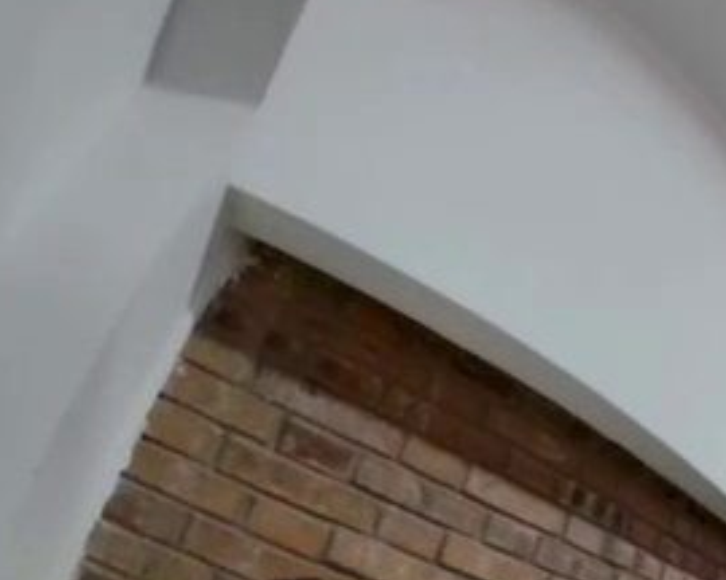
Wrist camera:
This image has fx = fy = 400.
camera-to-point 557,457 distance	27 inches
depth to point 47,484	10 inches
depth of point 280,272	25 inches
sensor-to-point 256,492 distance	19 inches
front-most of point 9,264, point 133,63	Point 9,264
